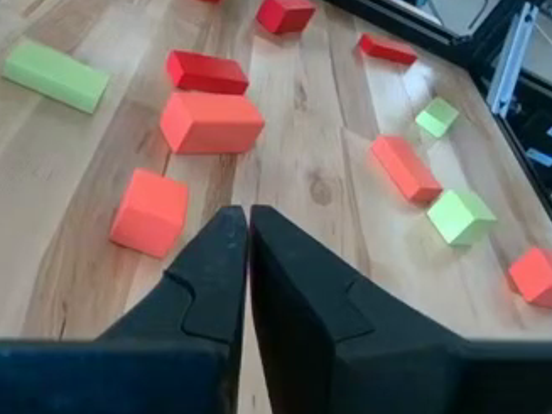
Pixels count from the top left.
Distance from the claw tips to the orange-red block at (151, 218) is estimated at 16.3 cm.
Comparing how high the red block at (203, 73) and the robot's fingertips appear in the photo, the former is higher.
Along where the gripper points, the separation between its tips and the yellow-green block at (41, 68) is 23.7 cm.
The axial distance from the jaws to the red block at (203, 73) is 31.6 cm.
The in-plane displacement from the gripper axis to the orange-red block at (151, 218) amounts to 3.7 cm left and 7.3 cm down.
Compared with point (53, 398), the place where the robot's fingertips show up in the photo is higher.
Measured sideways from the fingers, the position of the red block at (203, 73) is 1.2 cm left.
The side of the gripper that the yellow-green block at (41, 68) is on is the left.
